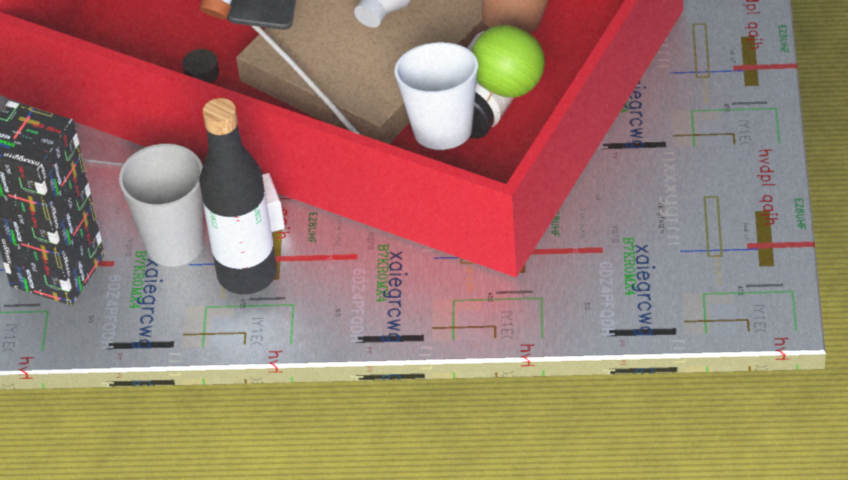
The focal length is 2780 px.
i need the depth for the cup at pixel (438, 93)
[A] 5 ft [B] 9 ft
=> B
Say the depth of the box at pixel (45, 205).
[A] 24 ft [B] 9 ft [C] 14 ft
=> B
Depth of the bottle at pixel (235, 206) from the viewer?
[A] 4 ft [B] 9 ft [C] 6 ft
=> B
Estimate how far from the lens the point at (259, 140) is.
[A] 4 ft [B] 9 ft [C] 19 ft
=> B
Please tell me the depth of the point at (290, 117) as seen from the camera.
[A] 3 ft [B] 9 ft [C] 14 ft [D] 5 ft
=> B
How far off is the point at (279, 113) from whoever took this picture?
[A] 9 ft [B] 38 ft [C] 18 ft
=> A
